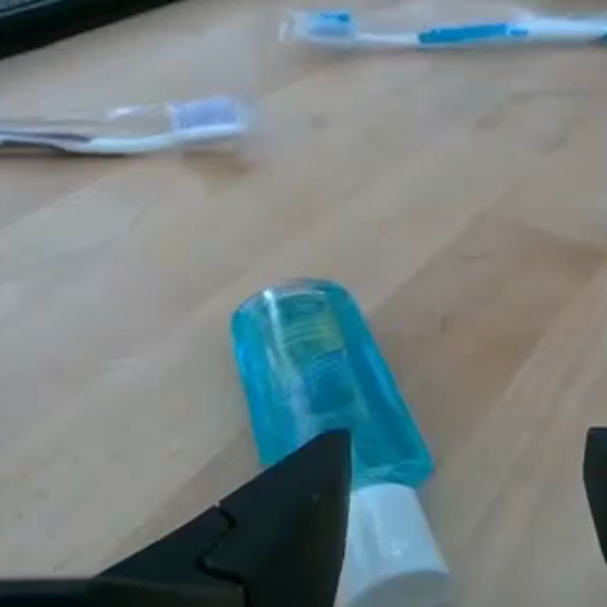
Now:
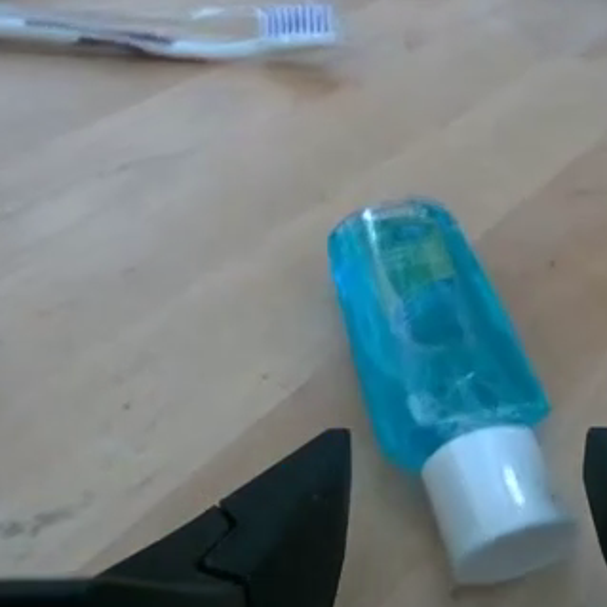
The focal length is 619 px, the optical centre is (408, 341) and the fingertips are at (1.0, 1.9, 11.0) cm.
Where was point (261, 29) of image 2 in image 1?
[174, 124]
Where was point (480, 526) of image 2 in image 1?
[360, 578]
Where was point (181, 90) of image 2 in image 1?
[100, 184]
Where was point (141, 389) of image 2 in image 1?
[53, 479]
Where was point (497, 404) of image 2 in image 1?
[378, 464]
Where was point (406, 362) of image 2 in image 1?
[299, 430]
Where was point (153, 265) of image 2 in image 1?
[68, 357]
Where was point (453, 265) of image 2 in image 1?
[343, 338]
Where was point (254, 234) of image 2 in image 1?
[165, 320]
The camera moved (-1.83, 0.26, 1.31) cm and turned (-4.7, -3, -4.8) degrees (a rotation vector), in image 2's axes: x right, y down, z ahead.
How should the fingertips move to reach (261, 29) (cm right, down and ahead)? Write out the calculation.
In image 1: (174, 124)
Lens distortion: small
Corrected for the turn = (174, 124) rotated by (4.7, 3, 4.8) degrees = (224, 52)
Shift in x = 224 - 261 = -37 px
Pixels from centre = 224 - 408 = -184 px
Depth = (focal length * move right - pixels from centre * move ahead) / shift = (619 * (-1.83) - (-184) * 1.31) / (-37) = (-1132.77 - (-241.04)) / (-37) = -891.73 / (-37) = 24.1 cm
Right of the camera = (x - centre x) * depth / focal length = (261 - 408) * 24.1 / 619 = -5.7 cm
Down from the camera = (y - centre y) * depth / focal length = (29 - 341) * 24.1 / 619 = -12.1 cm
From the fingertips = (right, down, depth) - fingertips = (-5.7, -12.1, 24.1) - (1.0, 1.9, 11.0) = (-6.7, -14.0, 13.1) cm
Between the fingers? no
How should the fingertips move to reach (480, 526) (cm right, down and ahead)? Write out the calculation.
In image 1: (360, 578)
Lens distortion: small
Corrected for the turn = (360, 578) rotated by (4.7, 3, 4.8) degrees = (376, 517)
Shift in x = 376 - 480 = -104 px
Pixels from centre = 376 - 408 = -32 px
Depth = (focal length * move right - pixels from centre * move ahead) / shift = (619 * (-1.83) - (-32) * 1.31) / (-104) = (-1132.77 - (-41.92)) / (-104) = -1090.85 / (-104) = 10.5 cm
Right of the camera = (x - centre x) * depth / focal length = (480 - 408) * 10.5 / 619 = 1.2 cm
Down from the camera = (y - centre y) * depth / focal length = (526 - 341) * 10.5 / 619 = 3.1 cm
From the fingertips = (right, down, depth) - fingertips = (1.2, 3.1, 10.5) - (1.0, 1.9, 11.0) = (0.2, 1.2, -0.5) cm
Between the fingers? maybe
